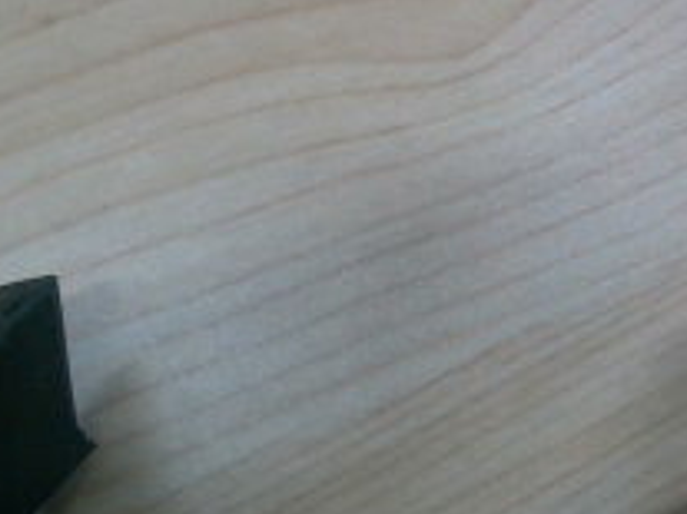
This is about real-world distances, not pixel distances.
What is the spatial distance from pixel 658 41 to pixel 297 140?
6.5 centimetres

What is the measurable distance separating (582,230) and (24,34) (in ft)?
0.327

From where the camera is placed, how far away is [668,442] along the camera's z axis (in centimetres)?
9.5

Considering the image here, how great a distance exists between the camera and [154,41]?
0.414 ft

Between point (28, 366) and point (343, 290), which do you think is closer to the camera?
point (28, 366)

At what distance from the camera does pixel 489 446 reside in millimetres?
95

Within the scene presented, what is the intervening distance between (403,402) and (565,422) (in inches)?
0.87

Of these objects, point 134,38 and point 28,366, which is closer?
point 28,366

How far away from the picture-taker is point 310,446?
0.096 m

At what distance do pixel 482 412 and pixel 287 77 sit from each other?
0.209ft

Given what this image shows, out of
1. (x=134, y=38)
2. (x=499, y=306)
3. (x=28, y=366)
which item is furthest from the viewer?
(x=134, y=38)

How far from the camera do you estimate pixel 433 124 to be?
118 mm

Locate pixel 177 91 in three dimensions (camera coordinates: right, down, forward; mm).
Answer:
(-28, -28, 122)

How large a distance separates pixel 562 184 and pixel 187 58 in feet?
0.216

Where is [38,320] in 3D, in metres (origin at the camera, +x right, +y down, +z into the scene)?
(-0.033, 0.007, 0.078)

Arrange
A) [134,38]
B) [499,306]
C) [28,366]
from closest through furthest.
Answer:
[28,366] → [499,306] → [134,38]

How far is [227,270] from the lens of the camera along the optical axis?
107 mm

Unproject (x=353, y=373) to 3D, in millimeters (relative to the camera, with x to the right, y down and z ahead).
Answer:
(1, 16, 100)

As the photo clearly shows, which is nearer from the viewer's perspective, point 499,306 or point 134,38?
point 499,306

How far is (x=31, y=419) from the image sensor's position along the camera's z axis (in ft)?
0.248

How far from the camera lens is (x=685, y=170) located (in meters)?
0.113

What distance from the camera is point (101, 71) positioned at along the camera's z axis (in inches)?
4.87

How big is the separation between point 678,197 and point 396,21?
0.056 metres
